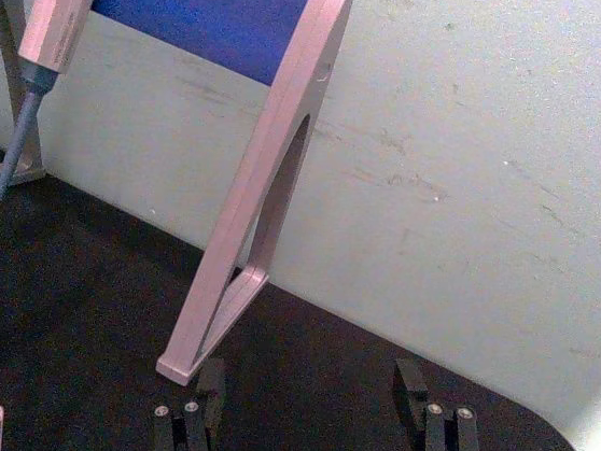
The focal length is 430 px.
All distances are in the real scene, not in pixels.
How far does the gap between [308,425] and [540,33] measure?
13.39 inches

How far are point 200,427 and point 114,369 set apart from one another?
186mm

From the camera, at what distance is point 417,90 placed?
0.361m

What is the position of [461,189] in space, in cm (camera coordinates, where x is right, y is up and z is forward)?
(14.2, 3.1, 37.7)

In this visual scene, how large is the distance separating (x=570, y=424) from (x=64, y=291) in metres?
0.488

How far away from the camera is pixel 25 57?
0.849 feet

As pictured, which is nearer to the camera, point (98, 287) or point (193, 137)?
point (98, 287)

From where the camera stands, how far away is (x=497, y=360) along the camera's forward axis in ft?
1.371

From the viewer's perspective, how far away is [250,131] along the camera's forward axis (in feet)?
1.352

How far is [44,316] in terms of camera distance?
300 millimetres

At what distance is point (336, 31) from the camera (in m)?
0.261

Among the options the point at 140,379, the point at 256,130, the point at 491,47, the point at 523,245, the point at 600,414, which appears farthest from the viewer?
the point at 600,414

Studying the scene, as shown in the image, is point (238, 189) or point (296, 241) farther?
point (296, 241)

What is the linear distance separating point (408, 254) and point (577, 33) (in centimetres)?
21.7

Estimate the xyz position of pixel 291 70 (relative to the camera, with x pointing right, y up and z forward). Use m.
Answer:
(-0.006, 0.092, 0.253)

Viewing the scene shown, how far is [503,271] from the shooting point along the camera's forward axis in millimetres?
390

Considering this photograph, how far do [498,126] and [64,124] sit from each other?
1.436 ft

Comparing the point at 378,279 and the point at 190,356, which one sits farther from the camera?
the point at 378,279

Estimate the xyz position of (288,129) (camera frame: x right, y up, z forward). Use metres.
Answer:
(-0.008, 0.058, 0.259)

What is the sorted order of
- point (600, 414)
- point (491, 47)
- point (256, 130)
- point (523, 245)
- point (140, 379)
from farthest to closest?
point (600, 414)
point (523, 245)
point (491, 47)
point (140, 379)
point (256, 130)

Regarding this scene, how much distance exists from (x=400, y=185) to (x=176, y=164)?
0.751ft

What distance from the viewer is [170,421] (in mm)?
131

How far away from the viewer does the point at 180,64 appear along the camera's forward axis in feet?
1.341
